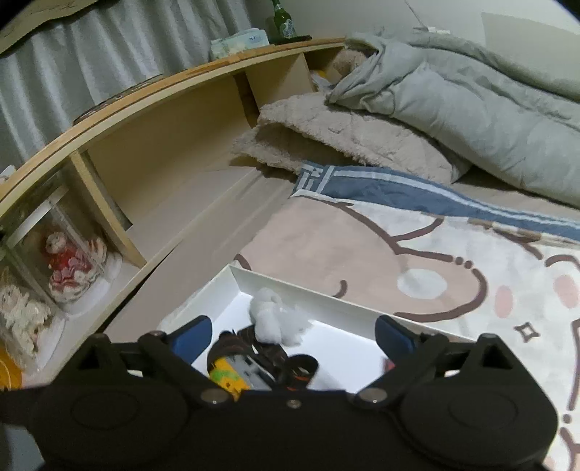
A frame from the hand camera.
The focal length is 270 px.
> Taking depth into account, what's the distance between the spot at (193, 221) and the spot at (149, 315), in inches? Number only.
8.6
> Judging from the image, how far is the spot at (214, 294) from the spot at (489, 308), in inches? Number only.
13.6
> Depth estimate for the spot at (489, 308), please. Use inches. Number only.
10.3
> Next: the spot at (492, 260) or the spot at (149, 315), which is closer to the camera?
spot at (492, 260)
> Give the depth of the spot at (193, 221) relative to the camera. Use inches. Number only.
20.7
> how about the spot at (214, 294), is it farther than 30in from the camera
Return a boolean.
False
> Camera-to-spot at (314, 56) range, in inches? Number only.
35.5
